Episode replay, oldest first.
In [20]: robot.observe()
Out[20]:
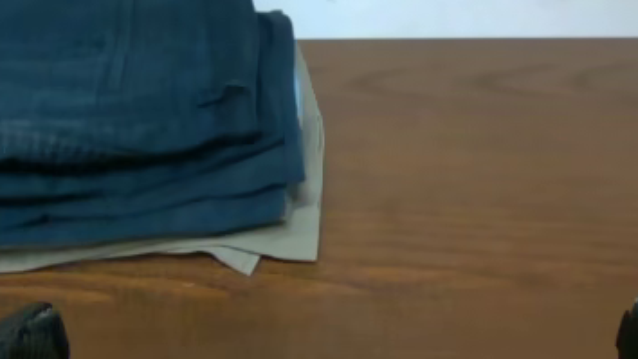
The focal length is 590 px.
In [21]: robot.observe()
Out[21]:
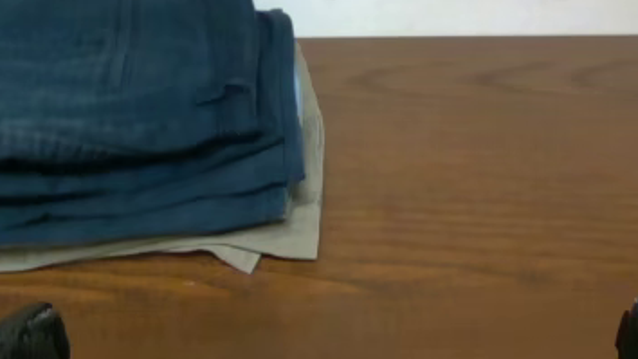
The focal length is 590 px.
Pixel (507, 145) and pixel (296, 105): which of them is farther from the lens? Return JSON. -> {"estimate": "pixel (507, 145)"}
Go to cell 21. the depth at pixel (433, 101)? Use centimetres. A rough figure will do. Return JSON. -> {"estimate_cm": 49}
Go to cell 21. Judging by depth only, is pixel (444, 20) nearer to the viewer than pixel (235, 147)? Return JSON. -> {"estimate": false}
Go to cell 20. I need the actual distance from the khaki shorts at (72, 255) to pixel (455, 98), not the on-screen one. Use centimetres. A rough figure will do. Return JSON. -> {"estimate_cm": 32}
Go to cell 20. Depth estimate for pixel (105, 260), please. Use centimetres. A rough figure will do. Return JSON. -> {"estimate_cm": 35}
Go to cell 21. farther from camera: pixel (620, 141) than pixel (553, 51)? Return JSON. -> {"estimate": false}
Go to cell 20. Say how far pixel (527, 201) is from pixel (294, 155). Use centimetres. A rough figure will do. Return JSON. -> {"estimate_cm": 16}
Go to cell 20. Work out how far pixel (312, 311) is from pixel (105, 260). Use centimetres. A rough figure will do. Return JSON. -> {"estimate_cm": 13}
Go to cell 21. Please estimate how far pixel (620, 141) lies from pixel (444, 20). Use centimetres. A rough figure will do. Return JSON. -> {"estimate_cm": 22}
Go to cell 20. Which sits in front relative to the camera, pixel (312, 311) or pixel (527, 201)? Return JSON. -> {"estimate": "pixel (312, 311)"}
